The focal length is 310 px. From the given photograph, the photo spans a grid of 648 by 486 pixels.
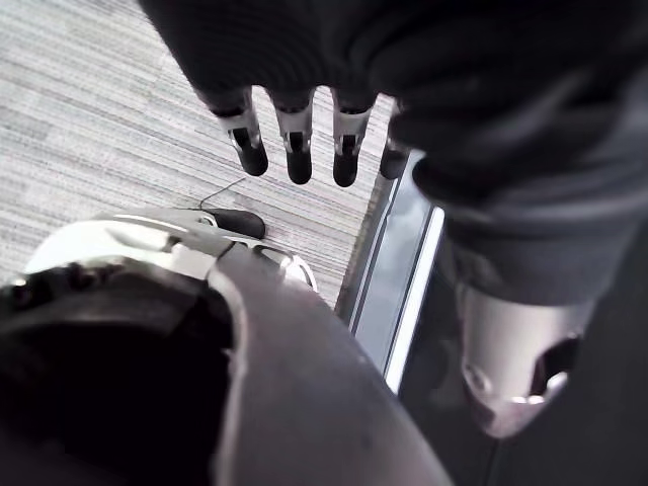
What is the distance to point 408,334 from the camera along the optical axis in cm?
50.1

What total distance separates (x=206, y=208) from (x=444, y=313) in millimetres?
456

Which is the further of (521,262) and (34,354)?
(34,354)

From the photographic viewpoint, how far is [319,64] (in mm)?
76

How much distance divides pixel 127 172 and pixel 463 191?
0.599 meters

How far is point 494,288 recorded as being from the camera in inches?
2.74

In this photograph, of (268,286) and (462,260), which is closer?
(462,260)

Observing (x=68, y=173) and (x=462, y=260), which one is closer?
(x=462, y=260)

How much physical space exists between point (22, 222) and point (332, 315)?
0.601 meters

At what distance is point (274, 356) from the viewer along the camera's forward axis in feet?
0.280

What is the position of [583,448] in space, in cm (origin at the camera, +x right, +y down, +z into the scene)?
(44.2, 34.5, 53.7)

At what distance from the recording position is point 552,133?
4.8 cm

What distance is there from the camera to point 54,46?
1.604 feet

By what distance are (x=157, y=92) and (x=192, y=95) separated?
2.23 inches

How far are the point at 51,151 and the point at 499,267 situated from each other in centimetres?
66.5

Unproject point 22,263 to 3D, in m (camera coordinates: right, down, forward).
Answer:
(-0.484, 0.018, 0.475)

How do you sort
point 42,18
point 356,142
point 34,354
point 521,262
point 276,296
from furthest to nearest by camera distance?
point 42,18, point 356,142, point 276,296, point 34,354, point 521,262

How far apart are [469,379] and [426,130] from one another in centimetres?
6.9

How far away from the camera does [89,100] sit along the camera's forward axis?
50.3cm

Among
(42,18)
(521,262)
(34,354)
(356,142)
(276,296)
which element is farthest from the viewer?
(42,18)

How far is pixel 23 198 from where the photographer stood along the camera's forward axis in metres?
0.477

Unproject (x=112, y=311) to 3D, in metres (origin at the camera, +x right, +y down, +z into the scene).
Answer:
(-0.072, 0.019, 0.101)

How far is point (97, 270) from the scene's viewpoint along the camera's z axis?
11.6 centimetres
